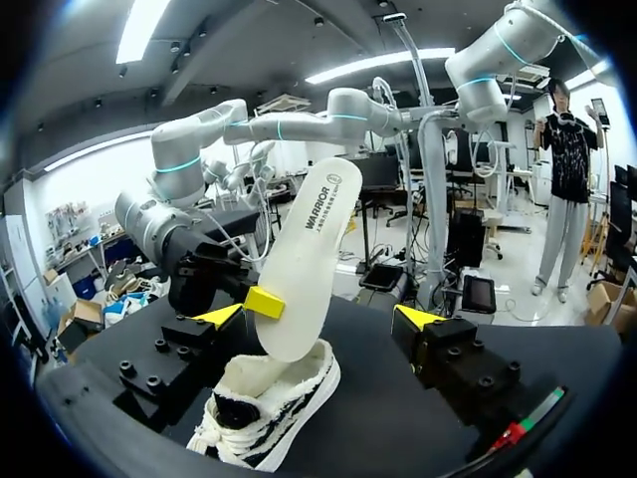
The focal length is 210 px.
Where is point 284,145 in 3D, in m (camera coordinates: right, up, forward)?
(-1.066, 2.589, 5.743)

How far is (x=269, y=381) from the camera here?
225 mm

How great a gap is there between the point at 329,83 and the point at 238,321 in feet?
17.456

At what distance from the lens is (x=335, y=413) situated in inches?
7.42

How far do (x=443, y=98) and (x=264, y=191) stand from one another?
4.852 m

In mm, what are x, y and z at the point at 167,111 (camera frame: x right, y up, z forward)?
(-3191, 2572, 2955)

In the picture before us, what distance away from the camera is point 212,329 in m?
0.077

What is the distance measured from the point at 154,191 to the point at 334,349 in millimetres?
409

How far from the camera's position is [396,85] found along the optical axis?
3.964 metres

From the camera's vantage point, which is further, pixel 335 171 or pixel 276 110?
pixel 276 110

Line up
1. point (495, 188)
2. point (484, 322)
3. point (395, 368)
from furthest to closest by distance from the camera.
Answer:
point (495, 188) > point (484, 322) > point (395, 368)

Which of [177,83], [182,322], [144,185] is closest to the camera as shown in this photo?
[182,322]

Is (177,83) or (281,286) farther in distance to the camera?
(177,83)

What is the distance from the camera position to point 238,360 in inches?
7.30

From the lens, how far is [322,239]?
0.224m

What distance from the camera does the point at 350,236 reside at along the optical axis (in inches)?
113.01

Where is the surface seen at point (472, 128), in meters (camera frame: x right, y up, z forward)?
(0.589, 0.409, 0.584)

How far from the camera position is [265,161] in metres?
1.653

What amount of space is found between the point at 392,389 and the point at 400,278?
102.4 centimetres

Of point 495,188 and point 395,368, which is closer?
point 395,368

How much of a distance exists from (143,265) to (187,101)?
4.229 m

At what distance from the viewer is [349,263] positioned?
216.9 cm

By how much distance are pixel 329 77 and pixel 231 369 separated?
3971mm
